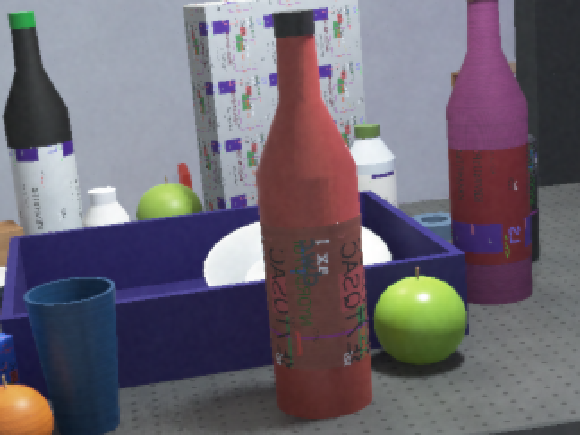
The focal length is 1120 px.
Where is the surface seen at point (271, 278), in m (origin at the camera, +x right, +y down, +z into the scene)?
(-0.014, 0.046, 0.837)

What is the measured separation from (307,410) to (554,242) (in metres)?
0.523

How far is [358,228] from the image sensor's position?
835 millimetres

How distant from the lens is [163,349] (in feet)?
3.082

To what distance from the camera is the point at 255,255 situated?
45.33 inches

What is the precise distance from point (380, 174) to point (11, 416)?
64.9 cm

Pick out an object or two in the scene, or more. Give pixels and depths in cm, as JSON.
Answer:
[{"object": "bottle", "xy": [489, 160], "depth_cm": 103.8}]

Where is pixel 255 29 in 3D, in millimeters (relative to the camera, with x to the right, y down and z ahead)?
(-40, -213, 1280)

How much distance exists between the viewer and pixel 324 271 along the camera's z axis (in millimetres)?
817

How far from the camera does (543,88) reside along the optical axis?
6.713 feet

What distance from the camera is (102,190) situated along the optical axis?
1234 millimetres

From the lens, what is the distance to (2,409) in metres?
0.788

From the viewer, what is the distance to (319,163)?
80.3 centimetres
